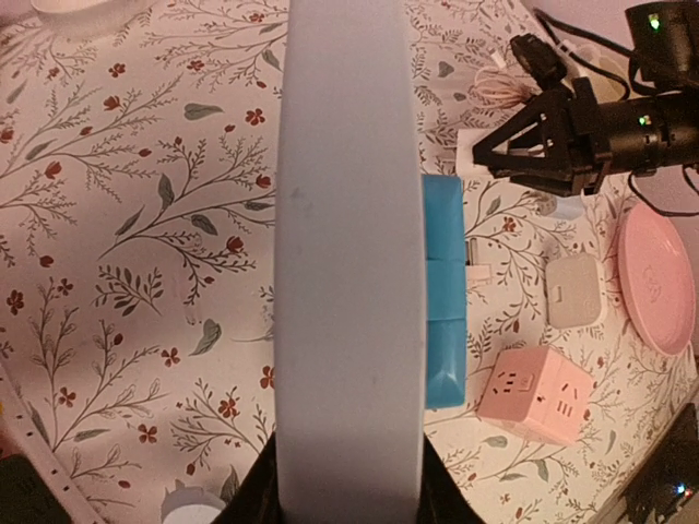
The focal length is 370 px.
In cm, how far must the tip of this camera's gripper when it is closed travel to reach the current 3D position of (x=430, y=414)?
18.2

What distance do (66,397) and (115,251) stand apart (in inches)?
4.25

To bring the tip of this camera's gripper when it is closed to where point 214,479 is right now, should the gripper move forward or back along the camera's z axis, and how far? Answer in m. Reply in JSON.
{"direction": "forward", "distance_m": 0.108}

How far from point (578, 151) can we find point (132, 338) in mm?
329

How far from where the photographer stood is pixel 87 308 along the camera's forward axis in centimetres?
20.9

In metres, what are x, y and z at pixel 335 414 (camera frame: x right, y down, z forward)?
(-0.002, 0.027, 0.059)

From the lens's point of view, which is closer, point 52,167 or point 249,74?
point 52,167

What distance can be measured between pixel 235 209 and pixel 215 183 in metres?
0.03

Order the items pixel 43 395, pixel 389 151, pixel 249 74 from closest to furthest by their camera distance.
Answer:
pixel 389 151 → pixel 43 395 → pixel 249 74

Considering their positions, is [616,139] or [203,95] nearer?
[616,139]

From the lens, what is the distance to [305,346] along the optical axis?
61 mm

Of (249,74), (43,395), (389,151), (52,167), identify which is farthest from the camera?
(249,74)

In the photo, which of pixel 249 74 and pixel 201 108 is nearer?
pixel 201 108

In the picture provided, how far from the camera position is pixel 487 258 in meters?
0.30

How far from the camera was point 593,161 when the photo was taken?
213mm

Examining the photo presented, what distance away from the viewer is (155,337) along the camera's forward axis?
0.22 metres

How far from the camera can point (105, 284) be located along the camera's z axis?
217 mm

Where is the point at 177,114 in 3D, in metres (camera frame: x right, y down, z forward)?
(-0.136, -0.116, 0.265)

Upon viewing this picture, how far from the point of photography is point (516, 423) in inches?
8.50

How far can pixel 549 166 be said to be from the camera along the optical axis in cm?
22.9

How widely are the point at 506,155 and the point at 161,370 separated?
0.29m

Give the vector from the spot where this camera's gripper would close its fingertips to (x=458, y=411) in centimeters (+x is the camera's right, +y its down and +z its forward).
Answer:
(8.5, 6.5, 16.5)

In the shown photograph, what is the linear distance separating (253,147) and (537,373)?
0.27 m

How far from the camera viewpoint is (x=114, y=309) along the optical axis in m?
0.21

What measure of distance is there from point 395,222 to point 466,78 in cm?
38.2

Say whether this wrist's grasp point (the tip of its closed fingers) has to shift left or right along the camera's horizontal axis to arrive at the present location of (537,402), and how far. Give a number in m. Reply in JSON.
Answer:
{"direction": "right", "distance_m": 0.127}

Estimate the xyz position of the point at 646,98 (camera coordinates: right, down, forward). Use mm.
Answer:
(224, -118, 198)
